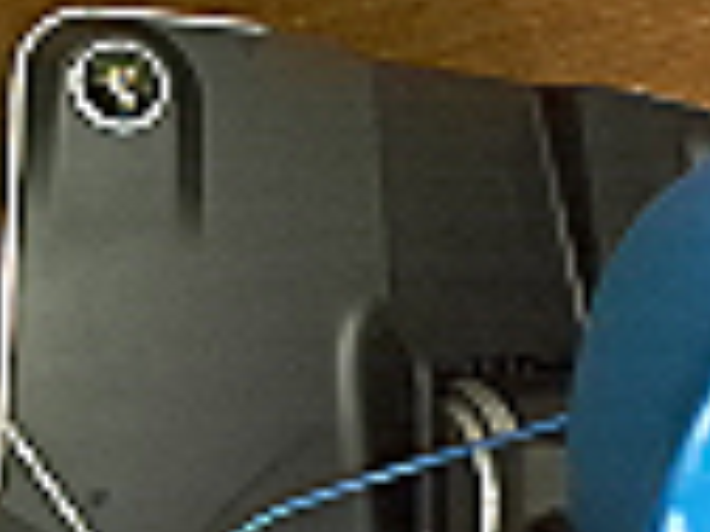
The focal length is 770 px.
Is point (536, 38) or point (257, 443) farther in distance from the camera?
point (536, 38)

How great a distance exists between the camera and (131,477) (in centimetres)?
44.5

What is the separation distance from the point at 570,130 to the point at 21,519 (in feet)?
1.59

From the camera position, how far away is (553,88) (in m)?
0.67

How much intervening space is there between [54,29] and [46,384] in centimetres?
20.8

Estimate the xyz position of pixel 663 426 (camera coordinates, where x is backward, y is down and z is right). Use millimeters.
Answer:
(-161, 35, 67)

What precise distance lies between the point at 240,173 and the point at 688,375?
0.39 m

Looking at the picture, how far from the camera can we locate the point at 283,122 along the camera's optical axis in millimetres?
520

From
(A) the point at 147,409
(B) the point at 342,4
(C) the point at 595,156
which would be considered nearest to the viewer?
(A) the point at 147,409

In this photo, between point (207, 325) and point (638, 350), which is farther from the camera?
point (207, 325)

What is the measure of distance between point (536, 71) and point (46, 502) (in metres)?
0.72

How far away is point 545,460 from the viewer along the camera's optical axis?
41.3 cm

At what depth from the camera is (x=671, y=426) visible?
0.16 metres

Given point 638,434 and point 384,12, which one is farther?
point 384,12

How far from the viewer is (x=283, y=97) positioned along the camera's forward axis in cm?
52.4

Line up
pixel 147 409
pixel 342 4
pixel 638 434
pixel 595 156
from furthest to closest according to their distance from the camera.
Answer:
pixel 342 4
pixel 595 156
pixel 147 409
pixel 638 434

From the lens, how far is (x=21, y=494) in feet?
1.41

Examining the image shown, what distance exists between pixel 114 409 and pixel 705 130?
564 millimetres

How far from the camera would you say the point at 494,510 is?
416 millimetres

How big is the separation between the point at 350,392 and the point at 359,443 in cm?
3.1

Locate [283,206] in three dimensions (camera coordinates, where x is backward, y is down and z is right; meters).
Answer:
(-0.507, -0.039, -0.046)

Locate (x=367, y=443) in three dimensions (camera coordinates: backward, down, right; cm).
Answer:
(-48.0, 10.8, 0.9)

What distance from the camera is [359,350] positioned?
0.50m
